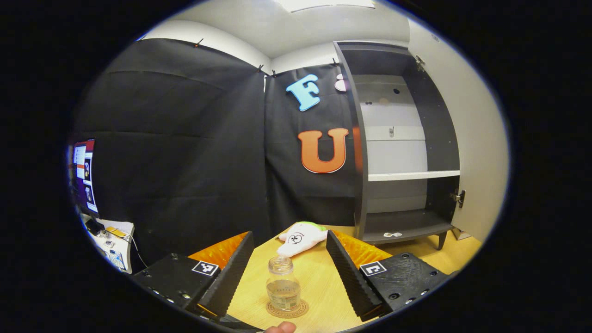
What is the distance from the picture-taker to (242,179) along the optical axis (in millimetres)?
859

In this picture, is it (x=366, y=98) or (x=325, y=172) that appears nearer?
(x=366, y=98)

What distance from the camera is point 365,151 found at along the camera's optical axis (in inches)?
13.44

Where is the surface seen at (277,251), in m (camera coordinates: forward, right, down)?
(0.443, -0.060, 0.340)

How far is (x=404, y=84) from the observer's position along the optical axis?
1.632 ft

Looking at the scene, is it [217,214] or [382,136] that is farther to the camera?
[217,214]

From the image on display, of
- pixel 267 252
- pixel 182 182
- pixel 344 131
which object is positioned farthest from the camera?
pixel 344 131

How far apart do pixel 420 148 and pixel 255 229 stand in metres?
1.090

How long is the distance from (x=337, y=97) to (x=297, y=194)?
776mm

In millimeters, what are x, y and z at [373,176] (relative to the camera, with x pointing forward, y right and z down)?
(331, 196, 26)

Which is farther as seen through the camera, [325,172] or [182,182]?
[325,172]

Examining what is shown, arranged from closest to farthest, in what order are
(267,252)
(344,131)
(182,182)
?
(267,252)
(182,182)
(344,131)

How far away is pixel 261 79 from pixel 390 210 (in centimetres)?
130.6

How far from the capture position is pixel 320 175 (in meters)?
0.858

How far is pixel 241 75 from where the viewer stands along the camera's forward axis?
80.9cm

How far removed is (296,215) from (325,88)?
1032 mm

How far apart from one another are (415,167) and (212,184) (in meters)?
1.023

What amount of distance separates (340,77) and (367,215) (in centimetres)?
102.4

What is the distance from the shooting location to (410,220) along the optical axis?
38.6 cm

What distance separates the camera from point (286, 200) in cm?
98.0

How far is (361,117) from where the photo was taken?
13.60 inches

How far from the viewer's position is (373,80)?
56.8cm

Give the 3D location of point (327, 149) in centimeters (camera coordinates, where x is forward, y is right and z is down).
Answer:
(85.1, 19.2, -11.9)
